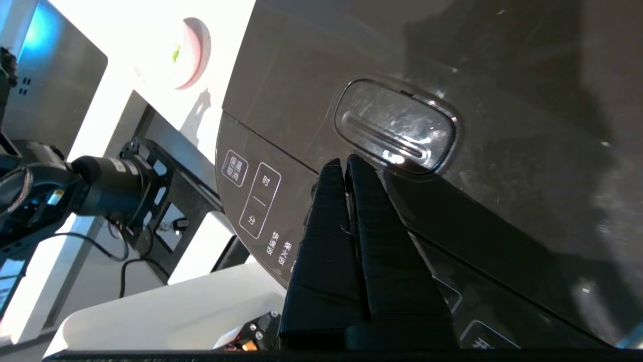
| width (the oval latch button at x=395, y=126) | 3 cm. |
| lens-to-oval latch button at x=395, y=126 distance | 15 cm. |
